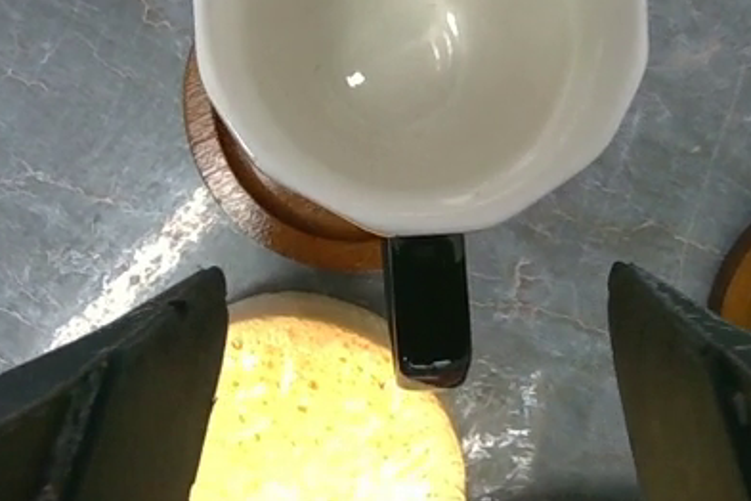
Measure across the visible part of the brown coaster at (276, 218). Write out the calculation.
True span: about 7.4 cm
Opposite edges: (184, 108), (346, 271)
Span in the image = sqrt((346 - 184)^2 + (271 - 108)^2) = 230 px
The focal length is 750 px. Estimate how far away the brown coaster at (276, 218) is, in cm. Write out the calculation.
Depth = focal length * true span / span in the image = 750 * 7.4 / 230 = 24.1 cm
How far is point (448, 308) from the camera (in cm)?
16.0
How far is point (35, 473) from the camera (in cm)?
8.0
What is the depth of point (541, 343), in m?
0.26
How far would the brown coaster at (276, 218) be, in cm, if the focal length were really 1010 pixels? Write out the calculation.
Depth = focal length * true span / span in the image = 1010 * 7.4 / 230 = 32.5 cm
